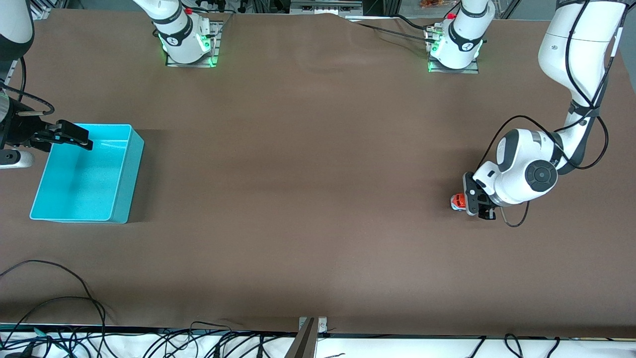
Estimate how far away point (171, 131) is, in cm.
116.4
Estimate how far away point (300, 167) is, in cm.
112.0
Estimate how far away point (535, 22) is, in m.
1.31
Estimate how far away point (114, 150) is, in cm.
113.9
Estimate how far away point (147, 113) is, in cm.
119.1
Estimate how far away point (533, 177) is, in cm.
70.4
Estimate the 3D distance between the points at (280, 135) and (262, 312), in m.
0.58
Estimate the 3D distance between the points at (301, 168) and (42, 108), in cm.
99.3
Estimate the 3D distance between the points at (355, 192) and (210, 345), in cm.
63.8
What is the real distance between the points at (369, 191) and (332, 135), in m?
0.24
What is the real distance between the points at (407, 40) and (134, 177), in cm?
113.5
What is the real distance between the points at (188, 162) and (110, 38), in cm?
65.6
